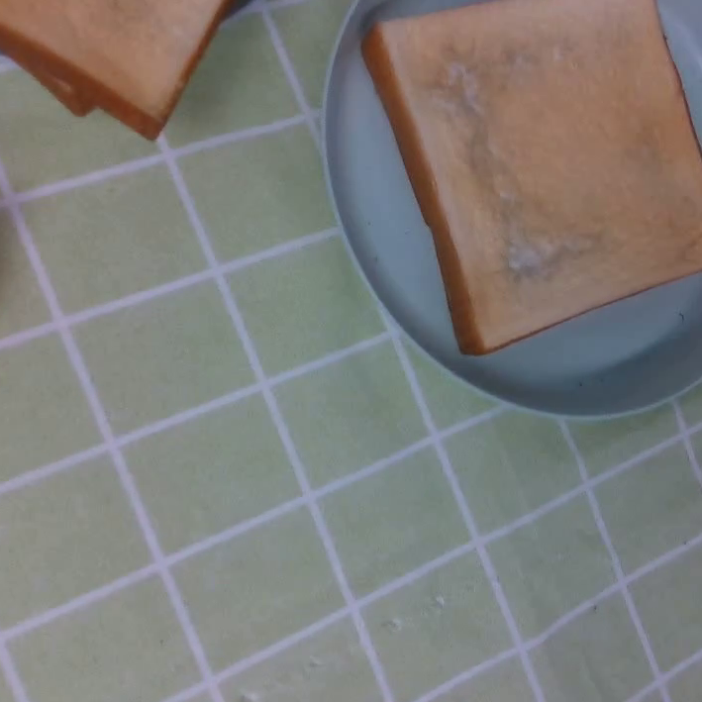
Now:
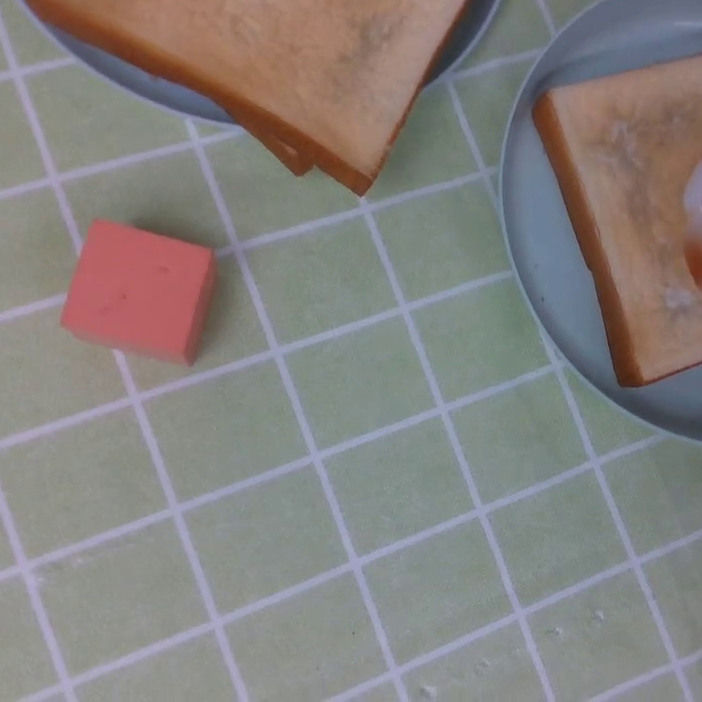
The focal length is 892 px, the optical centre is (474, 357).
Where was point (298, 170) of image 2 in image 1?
[78, 110]
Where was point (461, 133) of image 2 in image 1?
[281, 71]
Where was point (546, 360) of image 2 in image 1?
[380, 328]
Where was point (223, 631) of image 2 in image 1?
[5, 648]
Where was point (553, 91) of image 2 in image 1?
[384, 25]
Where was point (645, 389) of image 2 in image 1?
[487, 358]
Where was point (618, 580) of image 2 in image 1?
[460, 563]
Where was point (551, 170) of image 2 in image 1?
[383, 116]
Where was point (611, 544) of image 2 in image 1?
[453, 524]
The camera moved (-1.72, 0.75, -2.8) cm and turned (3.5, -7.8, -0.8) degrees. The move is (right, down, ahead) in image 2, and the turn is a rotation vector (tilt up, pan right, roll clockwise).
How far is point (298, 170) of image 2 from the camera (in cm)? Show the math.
Same point in image 1: (78, 110)
Lens distortion: small
Corrected for the turn = (78, 110) rotated by (-3.5, 7.8, 0.8) degrees = (223, 174)
Parallax in x = 223 - 298 = -75 px
Pixels from centre = 223 - 474 = -251 px
Depth = (focal length * move right - pixels from centre * move ahead) / parallax = (892 * (-1.72) - (-251) * (-2.8)) / (-75) = (-1534.24 - 702.8) / (-75) = -2237.04 / (-75) = 29.8 cm
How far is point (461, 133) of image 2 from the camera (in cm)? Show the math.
Same point in image 1: (281, 71)
Lens distortion: small
Corrected for the turn = (281, 71) rotated by (-3.5, 7.8, 0.8) degrees = (411, 133)
Parallax in x = 411 - 461 = -50 px
Pixels from centre = 411 - 474 = -63 px
Depth = (focal length * move right - pixels from centre * move ahead) / parallax = (892 * (-1.72) - (-63) * (-2.8)) / (-50) = (-1534.24 - 176.4) / (-50) = -1710.64 / (-50) = 34.2 cm
